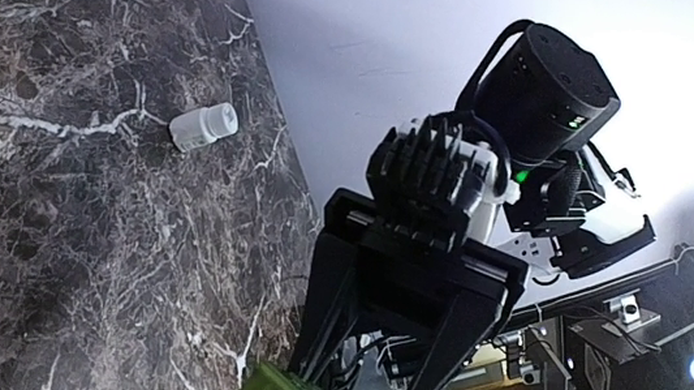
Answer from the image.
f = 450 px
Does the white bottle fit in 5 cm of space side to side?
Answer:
yep
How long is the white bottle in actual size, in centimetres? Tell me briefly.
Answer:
I'd say 5.5 cm.
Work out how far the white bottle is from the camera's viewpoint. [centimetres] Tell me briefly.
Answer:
Its depth is about 33.1 cm.
